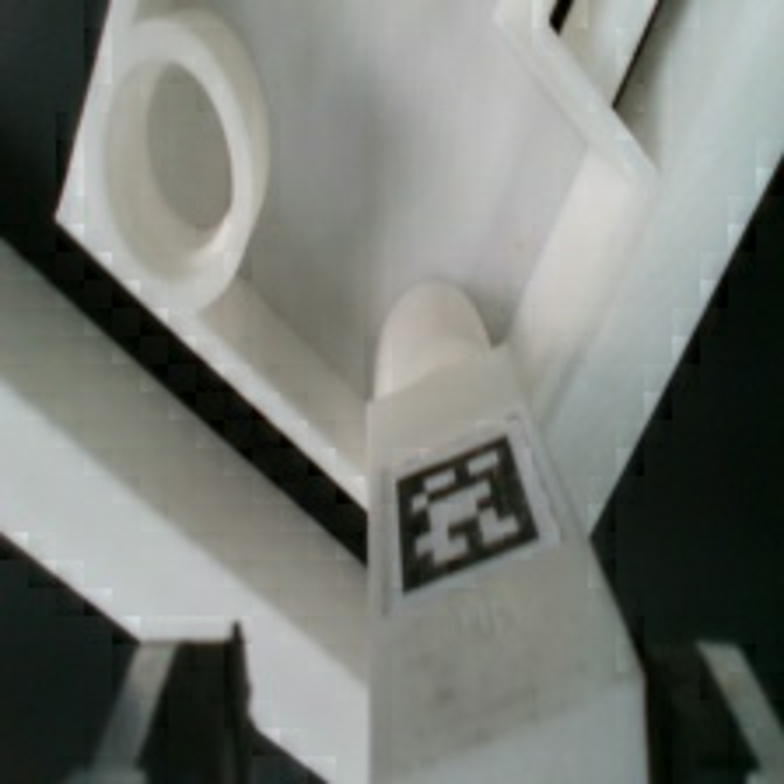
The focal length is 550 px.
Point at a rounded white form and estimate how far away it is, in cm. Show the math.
Location: (432, 327)
Edge pixels: (380, 350), (472, 309)
Apparent size = sqrt((472 - 380)**2 + (350 - 309)**2) = 101 px
Real size ~ 2.5 cm
Distance = focal length * real size / apparent size = 550 * 2.5 / 101 = 13.6 cm
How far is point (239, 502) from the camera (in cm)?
14.5
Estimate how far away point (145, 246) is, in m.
0.118
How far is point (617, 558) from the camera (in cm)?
17.4
